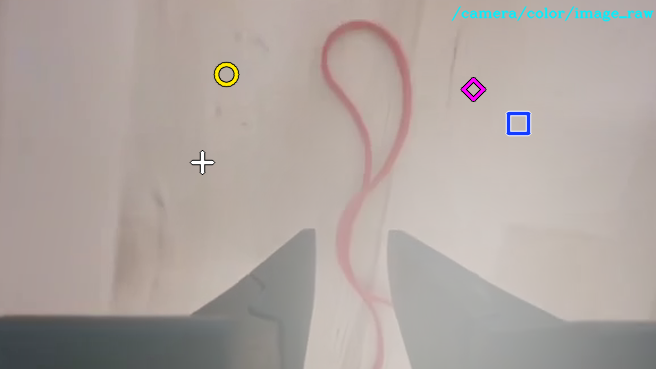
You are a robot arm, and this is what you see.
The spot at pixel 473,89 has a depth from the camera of 13 cm.
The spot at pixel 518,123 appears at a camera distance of 13 cm.
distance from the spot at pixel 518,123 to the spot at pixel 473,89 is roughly 2 cm
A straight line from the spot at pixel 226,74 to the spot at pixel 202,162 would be 3 cm long.
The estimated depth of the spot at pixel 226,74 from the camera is 12 cm.
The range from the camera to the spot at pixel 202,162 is 13 cm.
